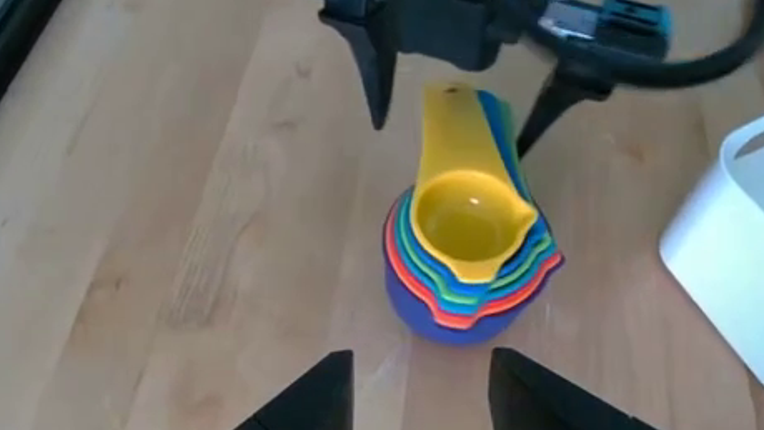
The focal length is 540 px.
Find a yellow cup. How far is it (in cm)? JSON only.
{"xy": [473, 215], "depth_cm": 25.9}
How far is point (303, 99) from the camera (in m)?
0.38
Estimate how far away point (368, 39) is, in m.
0.28
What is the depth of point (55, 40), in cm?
39.9
